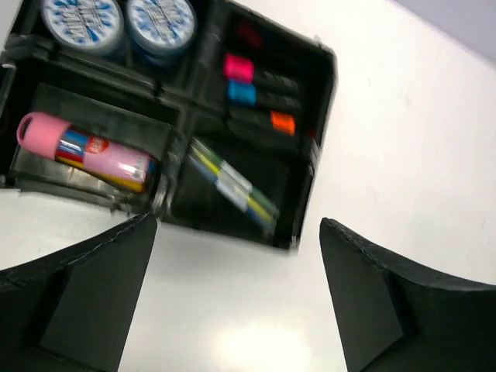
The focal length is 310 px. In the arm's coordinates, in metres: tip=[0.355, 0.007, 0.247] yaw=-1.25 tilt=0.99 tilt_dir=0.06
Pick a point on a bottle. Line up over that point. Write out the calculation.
Bottle: at (47, 136)
Going straight down, the gripper lands at: (184, 214)
Error right in the picture ~ -0.126 m
Error up in the picture ~ 0.075 m
Picture right, in the arm's axes = (cos(yaw), sin(yaw)) = (cos(-1.25), sin(-1.25)) = (0.315, -0.949)
Picture up, in the arm's axes = (-sin(yaw), cos(yaw)) = (0.949, 0.315)
Move = error right * picture right + error up * picture up = -0.126 * (0.315, -0.949) + 0.075 * (0.949, 0.315) = (0.031, 0.143) m
Goal = tip + move = (0.355, 0.007) + (0.031, 0.143) = (0.386, 0.150) m
Distance to move = sqrt(0.031**2 + 0.143**2) = 0.146 m
Lined up already (within 0.02 m)? 0.146 >= 0.02, so no
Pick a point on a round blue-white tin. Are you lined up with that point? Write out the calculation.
Round blue-white tin: at (163, 25)
Going straight down, the gripper lands at: (184, 214)
Error right in the picture ~ -0.024 m
Error up in the picture ~ 0.184 m
Picture right, in the arm's axes = (cos(yaw), sin(yaw)) = (cos(-1.25), sin(-1.25)) = (0.315, -0.949)
Picture up, in the arm's axes = (-sin(yaw), cos(yaw)) = (0.949, 0.315)
Move = error right * picture right + error up * picture up = -0.024 * (0.315, -0.949) + 0.184 * (0.949, 0.315) = (0.167, 0.081) m
Goal = tip + move = (0.355, 0.007) + (0.167, 0.081) = (0.522, 0.088) m
Distance to move = sqrt(0.167**2 + 0.081**2) = 0.186 m
Lined up (within 0.02 m)? 0.186 >= 0.02, so no
